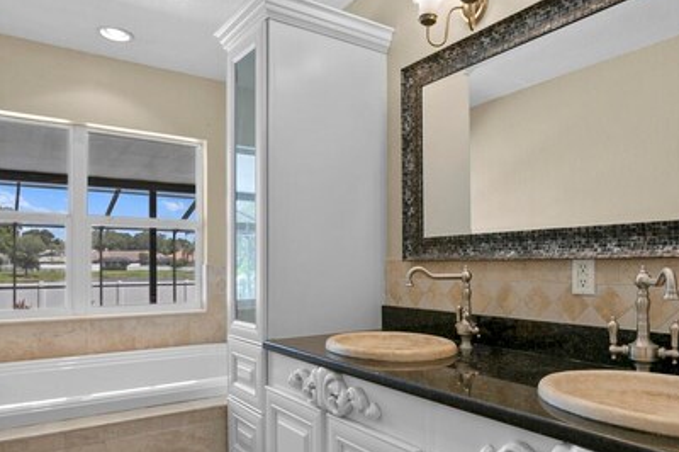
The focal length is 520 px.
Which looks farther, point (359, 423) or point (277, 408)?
point (277, 408)

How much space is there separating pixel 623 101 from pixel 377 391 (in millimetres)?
1120

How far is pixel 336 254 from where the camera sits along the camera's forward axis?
2.25 metres

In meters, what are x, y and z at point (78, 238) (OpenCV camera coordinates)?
(-1.71, 0.10, 3.57)

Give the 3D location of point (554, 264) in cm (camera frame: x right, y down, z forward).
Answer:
(71, 13, 164)

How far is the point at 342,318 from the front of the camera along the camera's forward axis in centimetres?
225

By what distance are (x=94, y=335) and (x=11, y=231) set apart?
2.72 ft

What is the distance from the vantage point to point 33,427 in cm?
210

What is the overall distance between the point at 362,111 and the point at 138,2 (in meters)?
1.41

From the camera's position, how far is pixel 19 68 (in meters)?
3.37

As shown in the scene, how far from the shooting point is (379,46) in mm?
2442

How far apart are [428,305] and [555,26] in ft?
3.75

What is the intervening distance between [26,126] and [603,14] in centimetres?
341

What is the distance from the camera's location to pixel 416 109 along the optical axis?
7.45 feet

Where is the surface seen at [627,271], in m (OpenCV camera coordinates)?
(0.84, 0.13, 1.43)

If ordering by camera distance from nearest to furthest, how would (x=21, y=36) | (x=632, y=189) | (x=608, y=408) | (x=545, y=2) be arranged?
1. (x=608, y=408)
2. (x=632, y=189)
3. (x=545, y=2)
4. (x=21, y=36)

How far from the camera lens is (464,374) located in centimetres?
131

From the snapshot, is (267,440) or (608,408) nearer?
(608,408)

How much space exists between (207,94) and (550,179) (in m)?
2.98

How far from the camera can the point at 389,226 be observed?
94.6 inches

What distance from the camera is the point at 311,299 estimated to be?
7.15ft

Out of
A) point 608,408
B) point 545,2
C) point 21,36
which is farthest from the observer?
point 21,36

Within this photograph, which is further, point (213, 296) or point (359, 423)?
point (213, 296)
